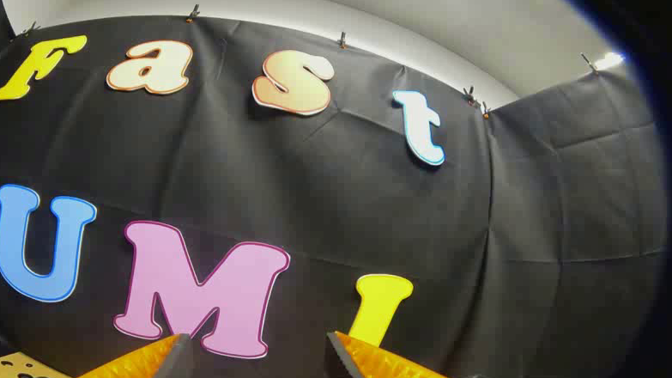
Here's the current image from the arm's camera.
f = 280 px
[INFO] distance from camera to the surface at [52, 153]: 39.5 cm.
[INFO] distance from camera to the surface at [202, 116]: 54.9 cm.
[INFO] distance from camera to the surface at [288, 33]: 73.7 cm.
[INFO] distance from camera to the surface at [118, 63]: 52.0 cm.
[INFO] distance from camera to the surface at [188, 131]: 53.3 cm.
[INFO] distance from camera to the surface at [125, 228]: 43.7 cm.
